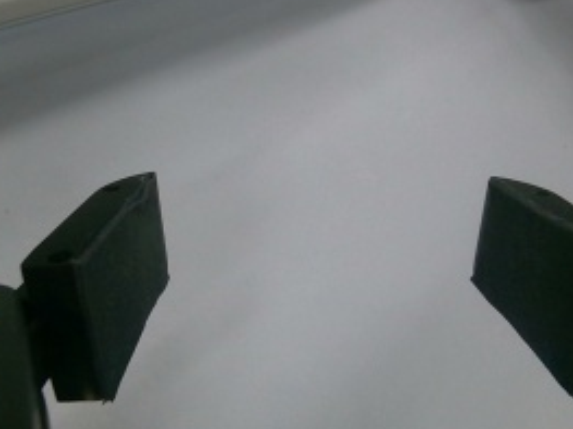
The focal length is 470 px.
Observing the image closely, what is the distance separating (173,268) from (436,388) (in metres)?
0.117

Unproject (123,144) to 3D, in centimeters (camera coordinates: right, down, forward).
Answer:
(-6.6, -2.8, 19.0)

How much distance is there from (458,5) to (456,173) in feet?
0.468

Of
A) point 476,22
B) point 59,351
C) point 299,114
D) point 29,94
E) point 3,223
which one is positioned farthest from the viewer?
point 476,22

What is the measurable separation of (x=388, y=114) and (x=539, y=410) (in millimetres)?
158

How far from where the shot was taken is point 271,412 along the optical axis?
166 millimetres

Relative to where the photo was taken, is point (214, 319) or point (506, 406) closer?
point (214, 319)

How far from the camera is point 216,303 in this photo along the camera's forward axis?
17.6 cm

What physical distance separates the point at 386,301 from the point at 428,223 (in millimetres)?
50

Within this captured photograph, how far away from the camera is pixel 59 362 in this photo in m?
0.077

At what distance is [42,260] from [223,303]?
0.356 ft

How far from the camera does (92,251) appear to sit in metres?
0.075

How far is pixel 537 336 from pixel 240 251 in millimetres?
120

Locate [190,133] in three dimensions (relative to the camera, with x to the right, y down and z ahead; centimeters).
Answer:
(-4.1, -3.5, 20.4)

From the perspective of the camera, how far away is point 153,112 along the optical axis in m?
0.202

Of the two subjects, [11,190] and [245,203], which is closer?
[11,190]

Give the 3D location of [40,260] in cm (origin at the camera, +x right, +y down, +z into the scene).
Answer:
(-3.8, 0.7, 7.2)

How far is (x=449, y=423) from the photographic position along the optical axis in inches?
7.41

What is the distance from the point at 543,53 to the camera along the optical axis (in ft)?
1.096

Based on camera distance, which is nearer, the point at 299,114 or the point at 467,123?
the point at 299,114

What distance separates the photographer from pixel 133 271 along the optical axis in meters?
0.091

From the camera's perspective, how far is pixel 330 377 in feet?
0.587

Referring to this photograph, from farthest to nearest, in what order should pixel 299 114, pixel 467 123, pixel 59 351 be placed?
pixel 467 123 → pixel 299 114 → pixel 59 351
